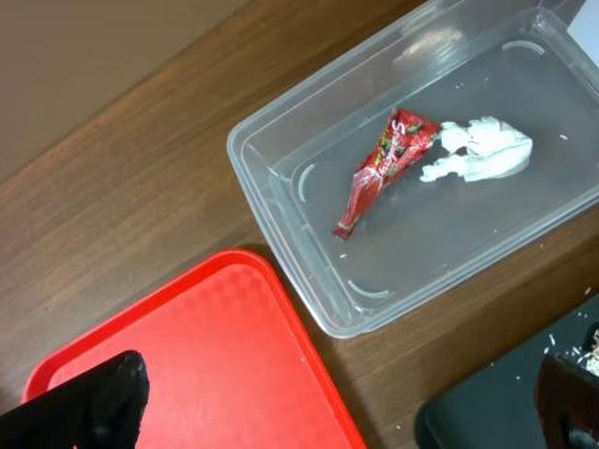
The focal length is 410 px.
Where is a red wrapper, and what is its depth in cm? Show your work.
Location: (403, 145)
Endpoints: (341, 237), (420, 116)
Apparent size = √((420 - 341)² + (237 - 116)²) = 145 px
Physical size ≈ 13.3 cm
Depth = focal length · physical size / apparent size = 410 · 13.3 / 145 = 37.6 cm
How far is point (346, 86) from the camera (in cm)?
34.1
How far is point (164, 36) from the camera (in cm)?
43.9
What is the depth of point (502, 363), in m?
0.344
